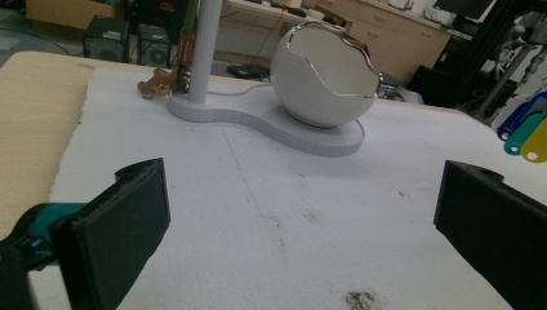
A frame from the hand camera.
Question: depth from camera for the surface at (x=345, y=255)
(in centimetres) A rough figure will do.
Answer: 21

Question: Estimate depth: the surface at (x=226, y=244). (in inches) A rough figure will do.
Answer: 7

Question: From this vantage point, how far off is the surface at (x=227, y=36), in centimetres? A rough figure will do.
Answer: 236

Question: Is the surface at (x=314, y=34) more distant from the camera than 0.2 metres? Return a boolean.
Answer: true

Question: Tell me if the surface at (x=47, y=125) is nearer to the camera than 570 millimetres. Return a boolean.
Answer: true

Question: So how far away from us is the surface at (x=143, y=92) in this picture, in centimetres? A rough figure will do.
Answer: 32

